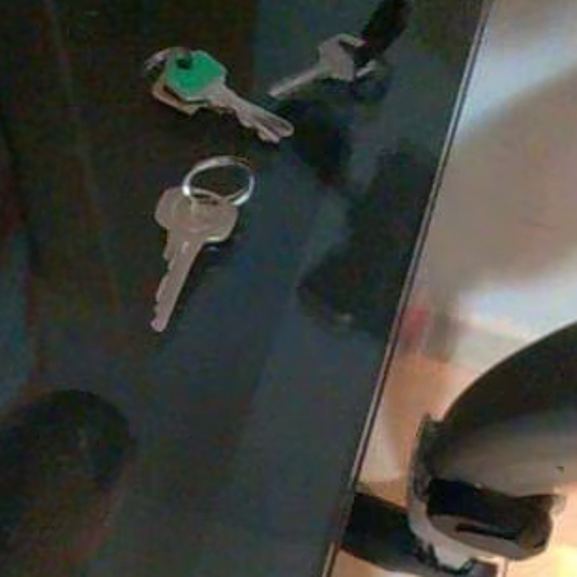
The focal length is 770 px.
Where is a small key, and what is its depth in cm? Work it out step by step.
Location: (193, 75)
Opposite edges: (168, 57), (278, 139)
Size in pixels = sqrt((278 - 168)^2 + (139 - 57)^2) = 137 px
True size ≈ 5.1 cm
Distance from the camera = focal length * true size / size in pixels = 770 * 5.1 / 137 = 28.7 cm
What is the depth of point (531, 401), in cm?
40.9
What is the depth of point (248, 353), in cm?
25.2
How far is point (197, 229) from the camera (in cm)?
25.9
